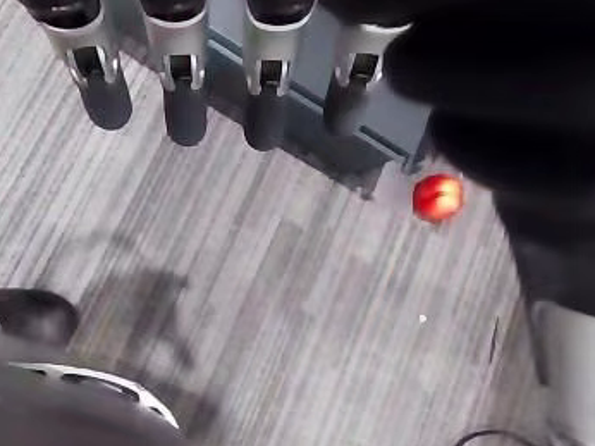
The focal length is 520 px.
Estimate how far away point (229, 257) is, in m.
0.668
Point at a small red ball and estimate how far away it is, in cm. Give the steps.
Location: (437, 197)
Opposite edges: (437, 173), (437, 223)
Span in the image = 223 - 173 = 50 px
Real span ≈ 6.9 cm
Depth = focal length · real span / span in the image = 520 · 6.9 / 50 = 71.8 cm
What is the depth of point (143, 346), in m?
0.622
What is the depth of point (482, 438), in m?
0.751
